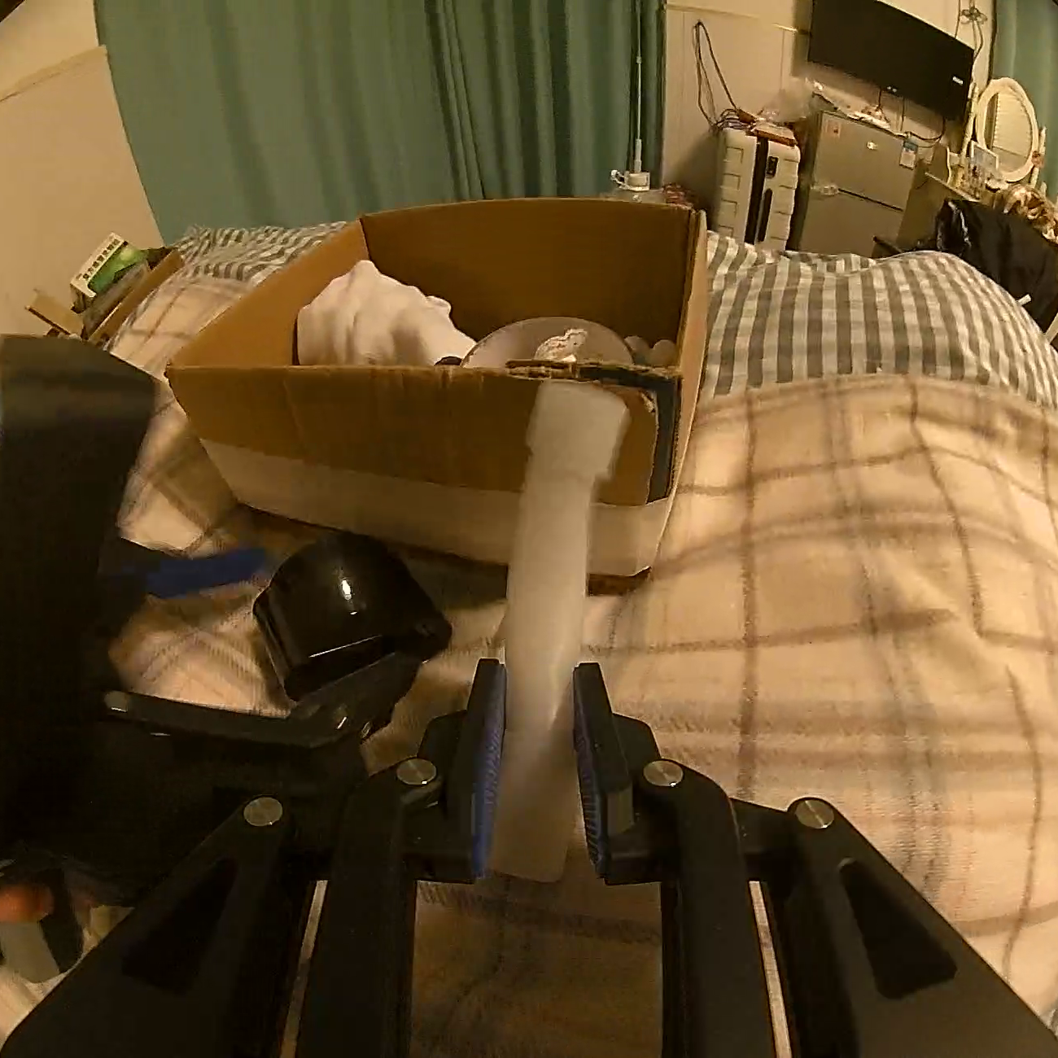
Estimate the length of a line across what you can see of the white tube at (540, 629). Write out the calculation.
Physical span ≈ 2.0 cm
Edges: (503, 625), (583, 635)
Span in the image = sqrt((583 - 503)^2 + (635 - 625)^2) = 81 px
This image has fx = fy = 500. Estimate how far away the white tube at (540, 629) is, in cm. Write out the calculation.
Distance from the camera = focal length * physical span / span in the image = 500 * 2.0 / 81 = 12.3 cm
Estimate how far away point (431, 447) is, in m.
0.156
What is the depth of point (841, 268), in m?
0.327
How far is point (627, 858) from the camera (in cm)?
6.4
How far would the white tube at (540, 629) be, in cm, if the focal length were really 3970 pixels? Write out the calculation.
Distance from the camera = focal length * physical span / span in the image = 3970 * 2.0 / 81 = 98.0 cm
